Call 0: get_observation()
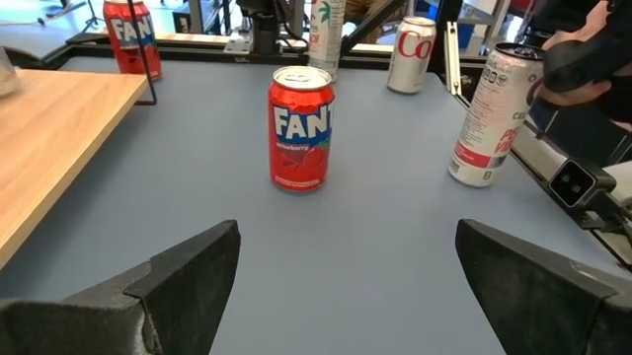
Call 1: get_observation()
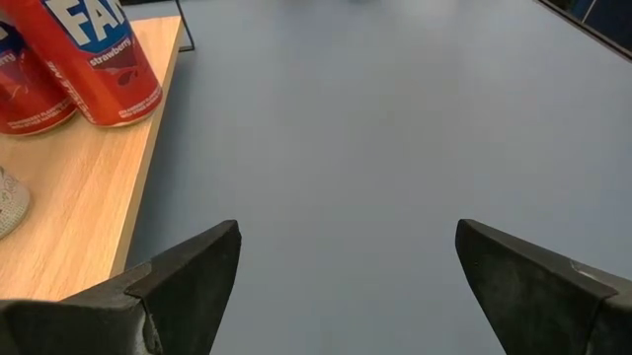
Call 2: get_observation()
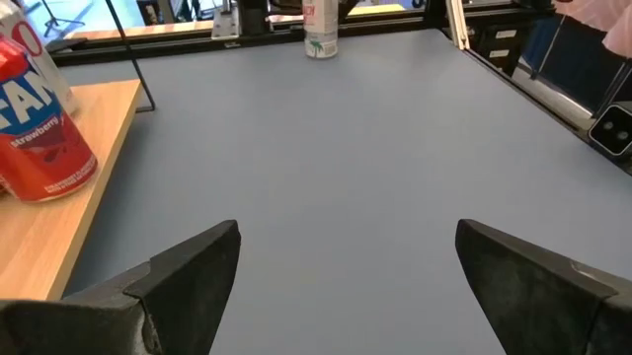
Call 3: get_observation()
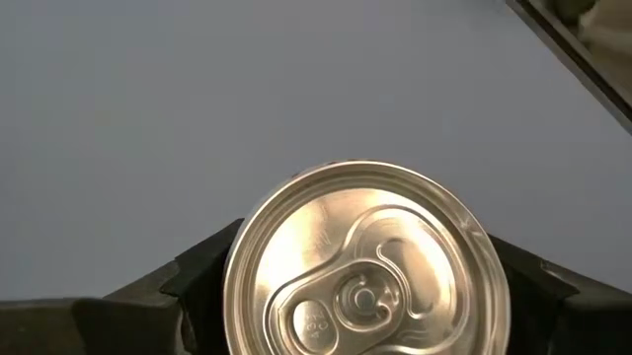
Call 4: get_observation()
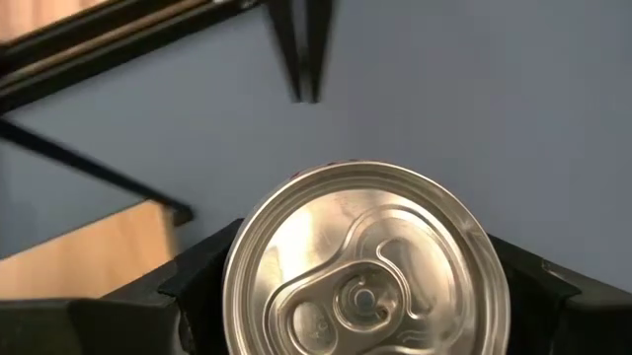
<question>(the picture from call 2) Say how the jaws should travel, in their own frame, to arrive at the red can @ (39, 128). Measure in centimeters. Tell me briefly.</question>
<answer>Move the gripper 21.5 cm to the left, 1.3 cm up and 13.4 cm forward.</answer>
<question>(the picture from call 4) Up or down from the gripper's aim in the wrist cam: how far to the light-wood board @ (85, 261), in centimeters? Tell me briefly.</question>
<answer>I'd say 7.3 cm down.</answer>
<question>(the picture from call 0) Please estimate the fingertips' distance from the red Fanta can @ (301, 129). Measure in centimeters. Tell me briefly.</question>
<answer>The gap is 22.2 cm.</answer>
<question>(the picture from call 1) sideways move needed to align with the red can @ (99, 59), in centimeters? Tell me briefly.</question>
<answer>Probably 17.0 cm to the left.</answer>
